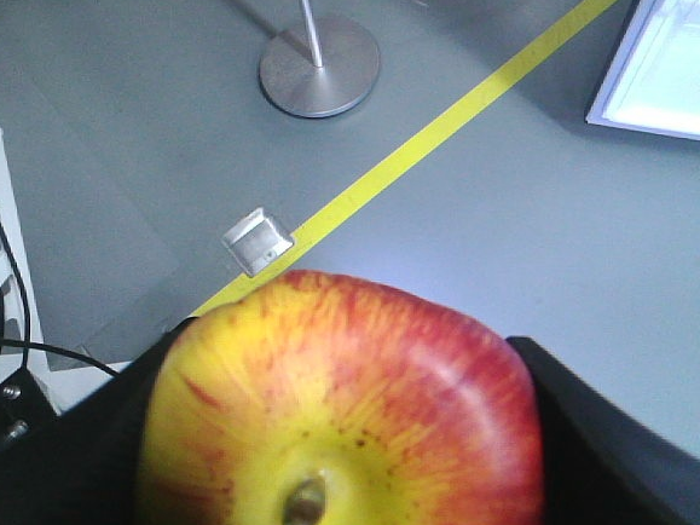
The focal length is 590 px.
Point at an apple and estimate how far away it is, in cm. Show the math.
Pixel: (329, 405)
Opposite edges: (149, 404), (534, 404)
Apparent span = 534 - 149 = 385 px
Physical span ~ 6.1 cm
Depth = focal length * physical span / apparent span = 590 * 6.1 / 385 = 9.3 cm
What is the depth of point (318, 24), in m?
1.447
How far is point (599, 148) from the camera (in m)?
1.268
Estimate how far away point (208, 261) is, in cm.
123.5
